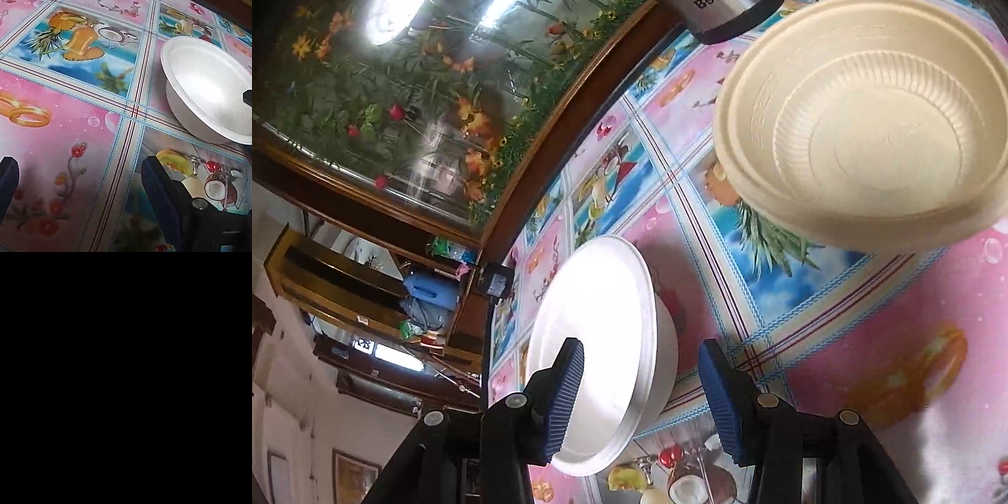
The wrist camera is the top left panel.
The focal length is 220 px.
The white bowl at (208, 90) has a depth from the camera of 231 mm.
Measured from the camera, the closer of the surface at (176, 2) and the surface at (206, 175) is the surface at (206, 175).
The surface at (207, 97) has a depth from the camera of 231 mm.
